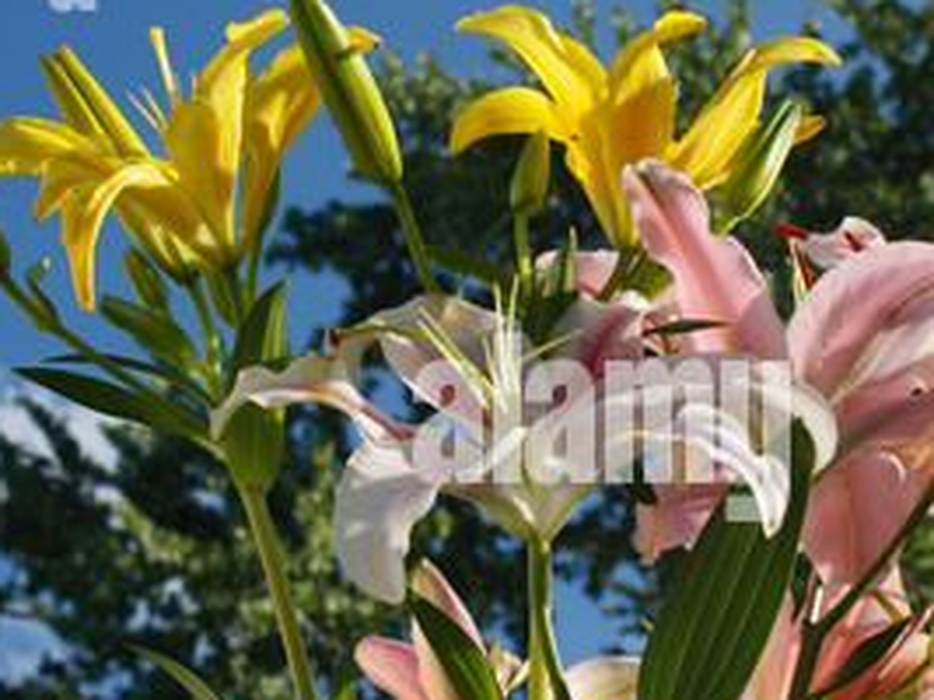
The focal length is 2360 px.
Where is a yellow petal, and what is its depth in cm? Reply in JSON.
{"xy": [218, 127], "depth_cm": 70.1}
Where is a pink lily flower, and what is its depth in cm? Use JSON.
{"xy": [522, 421], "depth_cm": 64.0}
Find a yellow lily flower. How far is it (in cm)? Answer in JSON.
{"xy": [190, 166], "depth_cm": 70.0}
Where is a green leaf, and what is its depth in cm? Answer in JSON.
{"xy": [718, 621], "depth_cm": 62.0}
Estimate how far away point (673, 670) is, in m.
0.62
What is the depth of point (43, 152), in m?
0.69
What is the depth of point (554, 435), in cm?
61.5
